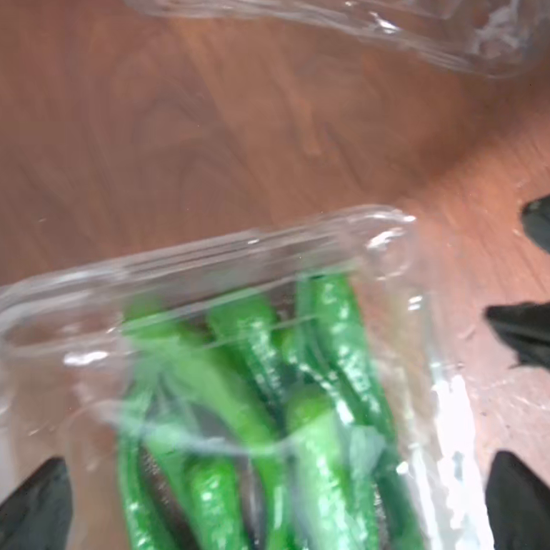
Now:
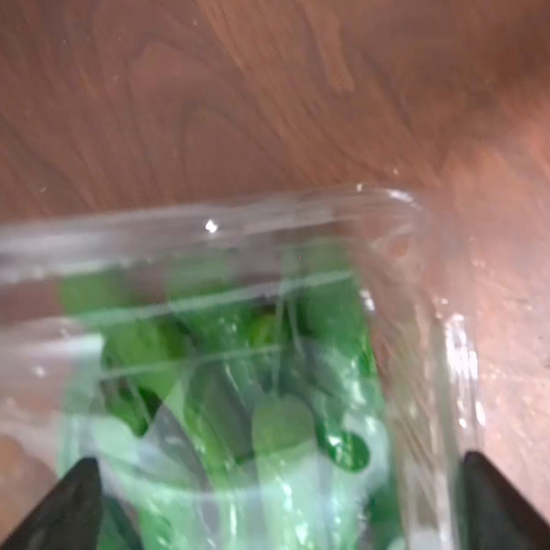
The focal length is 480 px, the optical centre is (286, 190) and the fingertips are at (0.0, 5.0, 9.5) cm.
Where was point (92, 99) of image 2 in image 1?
[101, 146]
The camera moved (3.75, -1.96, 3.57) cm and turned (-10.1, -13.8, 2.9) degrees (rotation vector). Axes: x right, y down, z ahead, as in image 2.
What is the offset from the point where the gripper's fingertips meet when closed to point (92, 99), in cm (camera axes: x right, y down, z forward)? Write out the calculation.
Match in image 1: (101, 146)
Lens distortion: small
Corrected for the turn = (101, 146) rotated by (10.1, 13.8, -2.9) degrees = (217, 70)
Disparity in x = 217 − 92 = 125 px
Pixels from centre = 217 − 286 = -69 px
Depth = (focal length × move right − pixels from centre × move ahead) ÷ disparity = (480 × 3.75 − (-69) × 3.57) ÷ 125 = (1800 − (-246.33)) ÷ 125 = 2046.33 ÷ 125 = 16.4 cm
Right of the camera ≈ -6.6 cm
Down from the camera ≈ -2.9 cm
From the fingertips = (right, down, depth) − fingertips = (-6.6, -2.9, 16.4) − (0.0, 5.0, 9.5) = (-6.6, -7.9, 6.9) cm
Would the fingertips close on that exact spot? no
